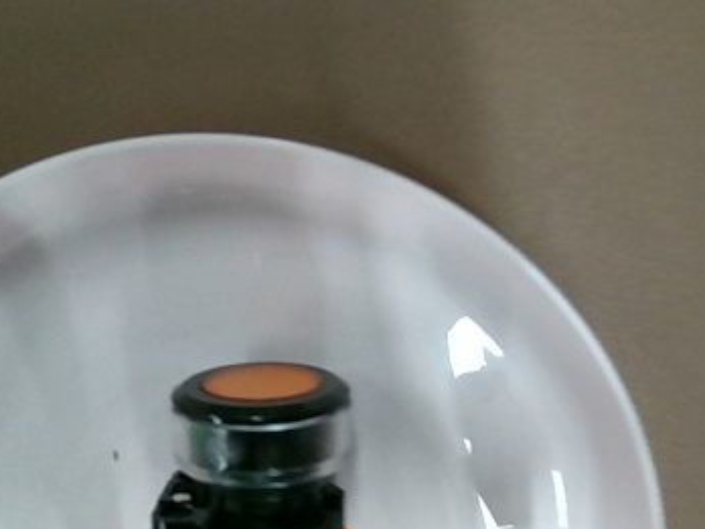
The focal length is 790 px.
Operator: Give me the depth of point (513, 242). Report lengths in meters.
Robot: Estimated at 0.171m.
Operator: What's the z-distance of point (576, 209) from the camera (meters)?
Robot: Looks like 0.170m.
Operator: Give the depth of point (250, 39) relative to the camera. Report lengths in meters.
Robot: Its depth is about 0.169m.
